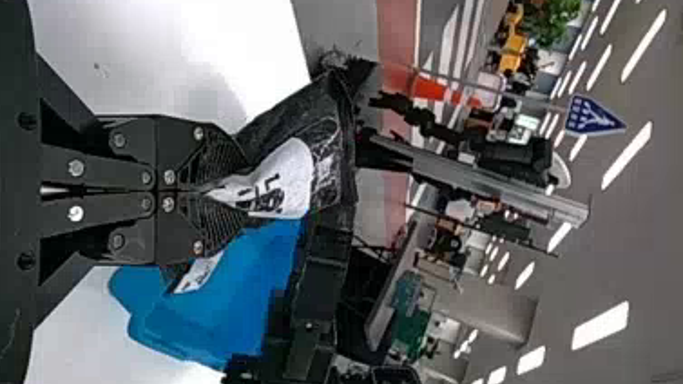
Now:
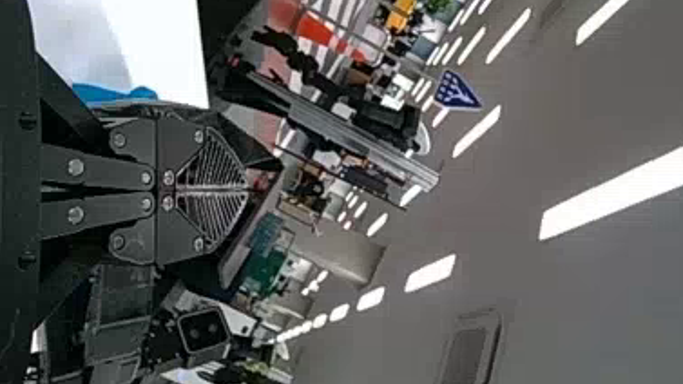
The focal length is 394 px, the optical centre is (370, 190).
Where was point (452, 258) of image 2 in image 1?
[624, 307]
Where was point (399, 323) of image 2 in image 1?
out of view
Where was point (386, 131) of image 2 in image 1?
[517, 169]
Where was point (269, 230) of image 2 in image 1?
[409, 289]
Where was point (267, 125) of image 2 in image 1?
[396, 186]
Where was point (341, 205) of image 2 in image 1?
[482, 258]
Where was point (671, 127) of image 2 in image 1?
out of view
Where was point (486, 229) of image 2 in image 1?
[664, 267]
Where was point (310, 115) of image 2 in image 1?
[434, 165]
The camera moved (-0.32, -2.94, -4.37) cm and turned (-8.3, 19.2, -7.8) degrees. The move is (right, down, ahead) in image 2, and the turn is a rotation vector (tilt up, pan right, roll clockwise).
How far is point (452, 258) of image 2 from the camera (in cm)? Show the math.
Match in image 1: (624, 307)
Lens distortion: small
Corrected for the turn = (624, 307) rotated by (8.3, -19.2, 7.8) degrees = (450, 256)
Shift in x = 450 - 452 = -2 px, too small to triangulate
Depth: about 443.7 cm
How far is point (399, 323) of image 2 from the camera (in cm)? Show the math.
Match in image 1: out of view, so can't triangulate
Depth: about 485.8 cm
